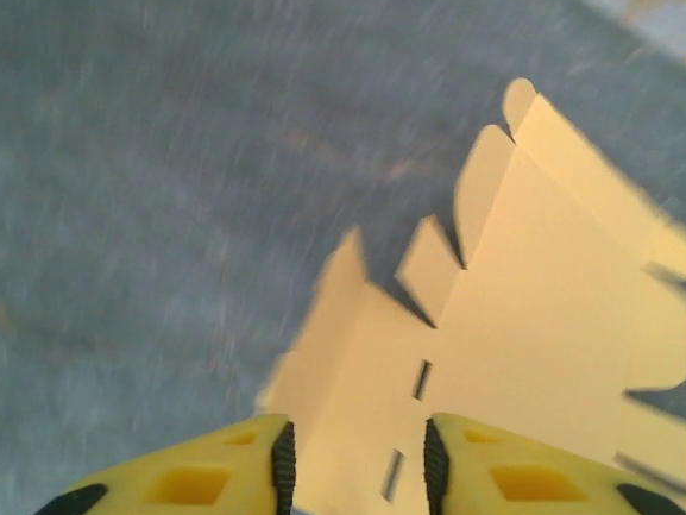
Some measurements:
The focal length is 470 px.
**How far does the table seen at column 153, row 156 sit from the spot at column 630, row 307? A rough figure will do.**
Approx. 0.34 m

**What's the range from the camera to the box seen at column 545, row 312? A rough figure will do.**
Approx. 0.31 m

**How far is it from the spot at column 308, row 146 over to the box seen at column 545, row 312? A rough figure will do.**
Approx. 0.20 m

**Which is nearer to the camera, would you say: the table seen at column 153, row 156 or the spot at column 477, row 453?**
The spot at column 477, row 453

